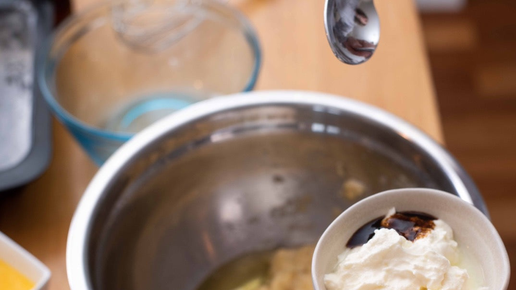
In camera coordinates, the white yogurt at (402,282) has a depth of 19.5 in.
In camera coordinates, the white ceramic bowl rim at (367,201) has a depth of 20.7 in.
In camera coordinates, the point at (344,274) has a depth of 20.0 in.
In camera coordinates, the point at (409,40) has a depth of 33.8 in.
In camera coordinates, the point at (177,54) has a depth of 32.1 in.
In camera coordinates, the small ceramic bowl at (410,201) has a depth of 20.9 in.
